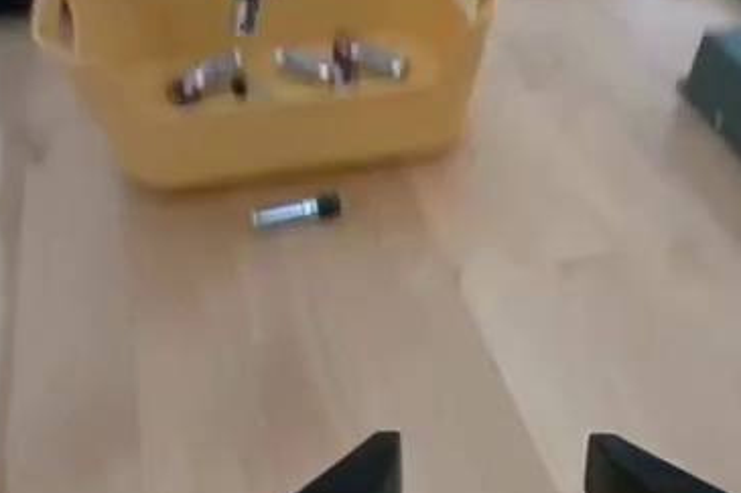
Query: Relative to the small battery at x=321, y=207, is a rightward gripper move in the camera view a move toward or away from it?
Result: Away from
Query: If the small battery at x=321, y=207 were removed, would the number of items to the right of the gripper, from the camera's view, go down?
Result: No
